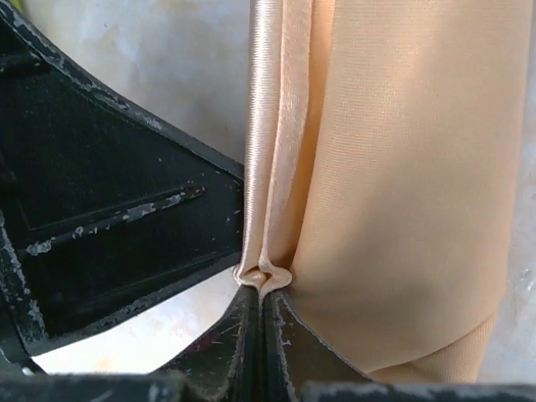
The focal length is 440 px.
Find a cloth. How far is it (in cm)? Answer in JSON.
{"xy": [391, 59], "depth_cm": 11.6}
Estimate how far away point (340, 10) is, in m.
0.118
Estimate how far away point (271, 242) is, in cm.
13.0
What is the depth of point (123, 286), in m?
0.109
